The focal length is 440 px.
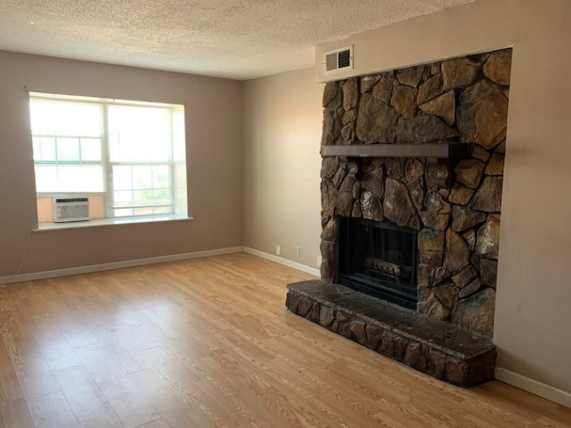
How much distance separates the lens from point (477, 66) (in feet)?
9.41

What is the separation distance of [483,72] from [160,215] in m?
4.44

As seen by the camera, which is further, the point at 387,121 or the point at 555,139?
the point at 387,121

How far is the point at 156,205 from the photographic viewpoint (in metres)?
6.00

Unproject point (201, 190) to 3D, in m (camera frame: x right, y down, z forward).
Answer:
(-1.14, -0.32, 5.99)

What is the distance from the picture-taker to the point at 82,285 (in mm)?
4662

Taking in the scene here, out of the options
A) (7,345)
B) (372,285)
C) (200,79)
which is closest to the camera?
(7,345)

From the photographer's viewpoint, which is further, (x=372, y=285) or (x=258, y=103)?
(x=258, y=103)

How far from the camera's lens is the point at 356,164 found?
12.5 ft

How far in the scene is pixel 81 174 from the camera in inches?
210

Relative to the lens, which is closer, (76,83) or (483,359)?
(483,359)

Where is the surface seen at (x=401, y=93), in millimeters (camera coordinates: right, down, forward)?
(889, -925, 3395)

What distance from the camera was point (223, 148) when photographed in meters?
6.13

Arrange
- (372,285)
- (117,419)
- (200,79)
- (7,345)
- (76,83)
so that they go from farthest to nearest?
(200,79) → (76,83) → (372,285) → (7,345) → (117,419)

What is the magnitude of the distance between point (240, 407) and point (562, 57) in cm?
262

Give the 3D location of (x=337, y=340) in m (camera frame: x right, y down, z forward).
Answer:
(0.39, 0.97, 3.36)

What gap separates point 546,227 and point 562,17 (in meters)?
1.16

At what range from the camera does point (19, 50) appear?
14.5ft

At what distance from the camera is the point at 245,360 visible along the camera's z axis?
9.90 ft

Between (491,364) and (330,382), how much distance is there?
1025mm

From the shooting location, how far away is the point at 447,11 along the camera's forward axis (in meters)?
3.01

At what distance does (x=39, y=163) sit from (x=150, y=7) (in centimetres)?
288

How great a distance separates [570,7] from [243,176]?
180 inches
